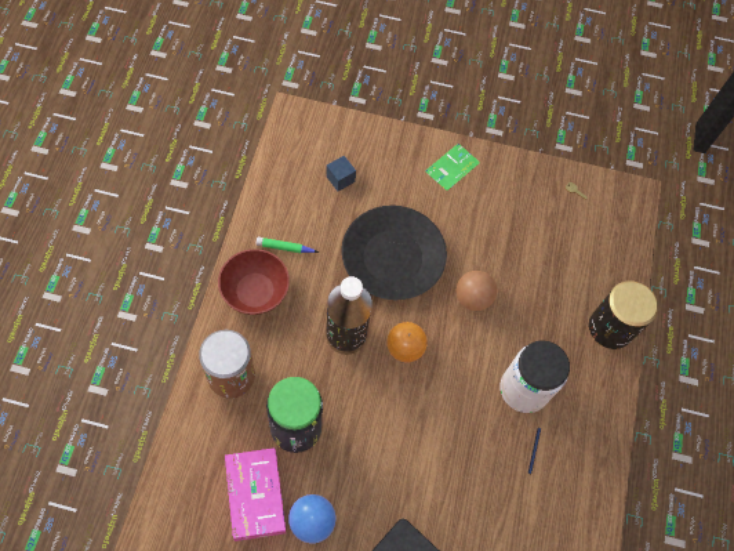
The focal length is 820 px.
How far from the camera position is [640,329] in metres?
1.251

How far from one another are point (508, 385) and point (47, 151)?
1772mm

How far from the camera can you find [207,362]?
1163mm

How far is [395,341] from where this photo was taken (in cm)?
125.8

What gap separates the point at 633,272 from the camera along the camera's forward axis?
1391mm

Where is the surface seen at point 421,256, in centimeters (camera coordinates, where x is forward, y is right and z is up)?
(137.5, 9.1, 3.2)

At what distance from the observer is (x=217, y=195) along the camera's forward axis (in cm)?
242.1

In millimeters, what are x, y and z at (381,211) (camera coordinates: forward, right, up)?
(1387, 24, 107)

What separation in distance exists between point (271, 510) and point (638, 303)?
2.044 ft

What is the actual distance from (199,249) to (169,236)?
98 millimetres

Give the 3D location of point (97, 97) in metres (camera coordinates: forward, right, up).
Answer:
(2.541, -0.841, 0.555)

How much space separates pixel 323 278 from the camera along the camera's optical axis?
135.1 centimetres

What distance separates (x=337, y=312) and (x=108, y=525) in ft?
3.866

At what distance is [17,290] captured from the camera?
225.6 centimetres

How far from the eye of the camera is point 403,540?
1.176 meters

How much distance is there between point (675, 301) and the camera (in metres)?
2.368
